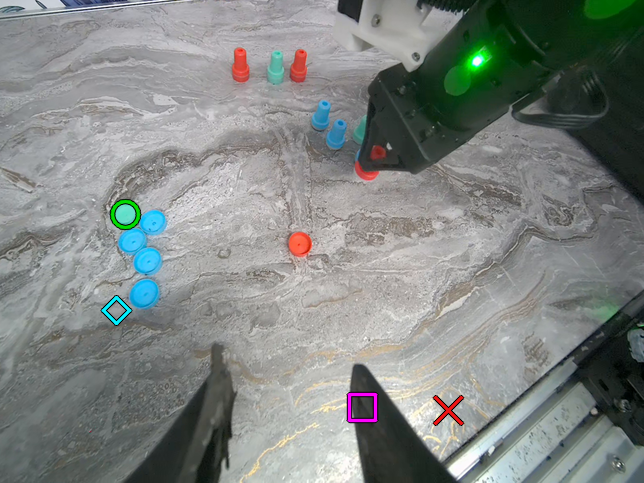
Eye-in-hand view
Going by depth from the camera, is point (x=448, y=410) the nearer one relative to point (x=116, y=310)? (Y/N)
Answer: N
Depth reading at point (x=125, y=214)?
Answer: 26.8 cm
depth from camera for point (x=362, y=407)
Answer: 8.4 cm
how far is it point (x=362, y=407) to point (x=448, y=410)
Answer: 24.6 cm
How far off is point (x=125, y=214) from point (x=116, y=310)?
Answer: 9.5 cm
